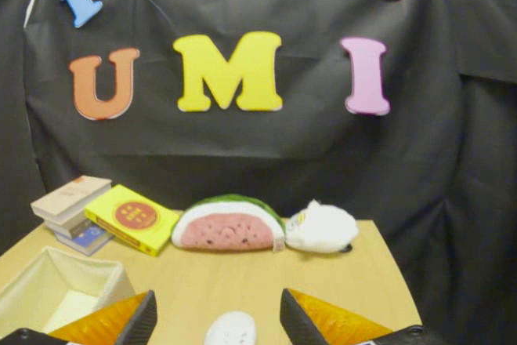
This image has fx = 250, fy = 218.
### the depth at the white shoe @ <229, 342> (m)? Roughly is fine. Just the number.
0.33

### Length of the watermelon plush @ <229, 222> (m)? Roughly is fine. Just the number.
0.28

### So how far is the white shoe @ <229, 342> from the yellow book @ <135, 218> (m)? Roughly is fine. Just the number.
0.47

